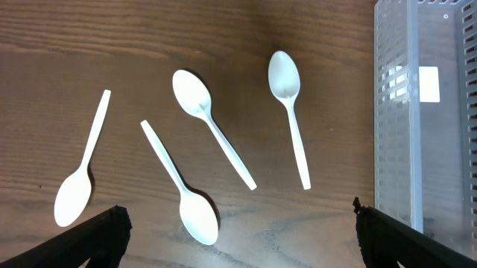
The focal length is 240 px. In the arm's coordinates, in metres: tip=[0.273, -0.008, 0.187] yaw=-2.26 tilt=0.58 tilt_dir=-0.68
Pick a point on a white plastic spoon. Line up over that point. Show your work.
White plastic spoon: at (284, 77)
Going straight down, the gripper lands at: (241, 182)
Gap right in the picture ≈ 0.053 m
Gap up in the picture ≈ 0.126 m
Picture right, in the arm's axes = (cos(yaw), sin(yaw)) = (cos(-2.26), sin(-2.26)) = (-0.636, -0.772)
Picture up, in the arm's axes = (-sin(yaw), cos(yaw)) = (0.772, -0.636)
Move = gap right × picture right + gap up × picture up = 0.053 × (-0.636, -0.772) + 0.126 × (0.772, -0.636) = (0.064, -0.121) m
New position = tip + move = (0.273, -0.008) + (0.064, -0.121) = (0.337, -0.129) m
Length of the move = √(0.064² + (-0.121)²) = 0.137 m
Lined up before moving (within 0.02 m)? 0.137 ≥ 0.02, so no
